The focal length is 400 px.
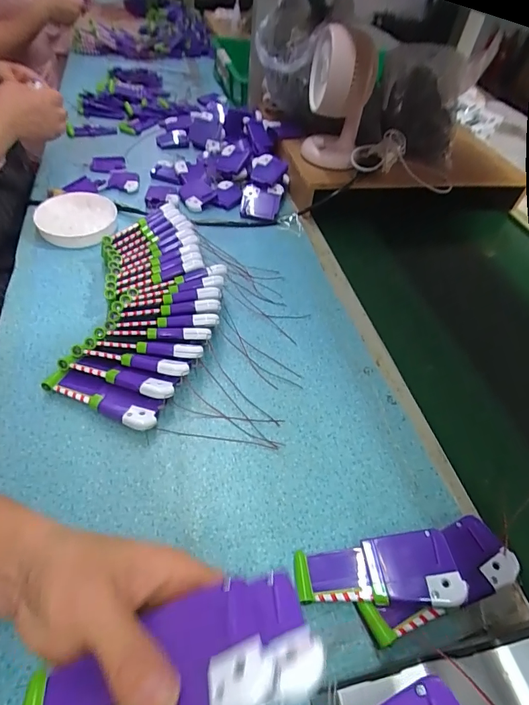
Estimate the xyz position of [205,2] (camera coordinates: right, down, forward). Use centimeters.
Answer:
(-30.1, -177.1, 203.2)

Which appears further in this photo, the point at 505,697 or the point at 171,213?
the point at 171,213

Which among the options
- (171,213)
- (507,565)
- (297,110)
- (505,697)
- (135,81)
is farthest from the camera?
(135,81)

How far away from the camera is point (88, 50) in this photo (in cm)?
123.8

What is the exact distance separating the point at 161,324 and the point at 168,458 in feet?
0.475

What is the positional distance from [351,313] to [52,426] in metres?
0.372

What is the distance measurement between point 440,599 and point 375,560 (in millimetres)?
49

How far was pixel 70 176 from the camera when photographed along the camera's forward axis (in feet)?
2.316

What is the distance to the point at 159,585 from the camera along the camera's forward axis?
0.676 ft

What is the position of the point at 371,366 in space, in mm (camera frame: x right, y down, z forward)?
(126, 16, 474)

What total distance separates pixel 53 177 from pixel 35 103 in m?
0.117

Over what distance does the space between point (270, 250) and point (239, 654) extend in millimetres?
525

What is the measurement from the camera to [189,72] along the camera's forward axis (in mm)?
1147

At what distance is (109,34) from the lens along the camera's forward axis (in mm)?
1231

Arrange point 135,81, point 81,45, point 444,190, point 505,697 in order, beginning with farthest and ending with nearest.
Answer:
1. point 81,45
2. point 135,81
3. point 444,190
4. point 505,697

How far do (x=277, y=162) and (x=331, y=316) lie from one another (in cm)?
33.7

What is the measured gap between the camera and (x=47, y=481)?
1.153 ft

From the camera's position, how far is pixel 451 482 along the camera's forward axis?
389mm

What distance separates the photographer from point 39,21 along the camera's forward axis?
122.4cm

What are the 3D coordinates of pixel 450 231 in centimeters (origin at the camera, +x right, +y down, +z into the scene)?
(34.8, -22.6, 75.2)

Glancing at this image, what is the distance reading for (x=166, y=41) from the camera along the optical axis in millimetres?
1383

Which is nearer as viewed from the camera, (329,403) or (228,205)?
(329,403)

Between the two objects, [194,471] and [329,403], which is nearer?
[194,471]
